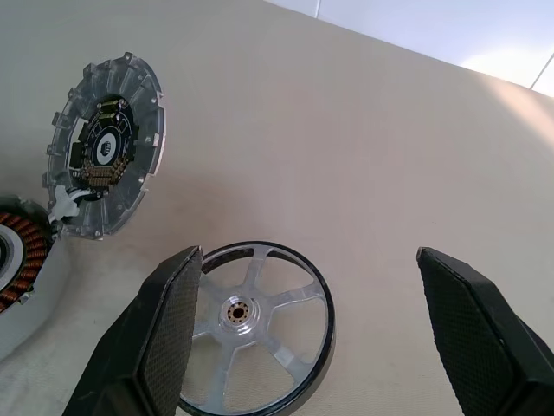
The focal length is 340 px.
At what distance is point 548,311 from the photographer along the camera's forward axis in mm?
201

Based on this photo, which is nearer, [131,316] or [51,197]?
[131,316]

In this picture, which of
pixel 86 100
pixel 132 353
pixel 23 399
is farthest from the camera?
pixel 86 100

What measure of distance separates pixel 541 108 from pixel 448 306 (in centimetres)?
56.9

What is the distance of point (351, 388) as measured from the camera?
0.490ft

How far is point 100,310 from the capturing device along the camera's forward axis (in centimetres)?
17.4

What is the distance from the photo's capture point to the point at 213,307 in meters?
0.160

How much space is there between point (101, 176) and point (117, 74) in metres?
0.053

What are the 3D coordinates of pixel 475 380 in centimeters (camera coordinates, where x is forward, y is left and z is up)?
(7.1, -4.3, -3.6)

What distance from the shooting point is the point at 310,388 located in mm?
134

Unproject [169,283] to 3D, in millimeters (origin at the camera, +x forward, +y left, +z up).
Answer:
(79, 24, -17)

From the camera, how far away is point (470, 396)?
2.88 inches

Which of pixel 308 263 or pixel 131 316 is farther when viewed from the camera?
pixel 308 263

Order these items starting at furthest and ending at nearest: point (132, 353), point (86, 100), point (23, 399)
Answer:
point (86, 100) → point (23, 399) → point (132, 353)

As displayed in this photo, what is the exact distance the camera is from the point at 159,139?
0.481ft

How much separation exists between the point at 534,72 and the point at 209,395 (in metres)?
0.652

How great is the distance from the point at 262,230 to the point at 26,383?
0.144 m

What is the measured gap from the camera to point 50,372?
15.0cm

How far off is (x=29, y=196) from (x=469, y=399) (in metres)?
0.261

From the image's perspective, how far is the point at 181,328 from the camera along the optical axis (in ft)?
0.271

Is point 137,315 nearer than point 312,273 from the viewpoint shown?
Yes

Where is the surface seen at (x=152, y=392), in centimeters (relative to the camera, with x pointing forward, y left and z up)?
(6.4, 2.2, -3.5)

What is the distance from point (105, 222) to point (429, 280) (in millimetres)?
133
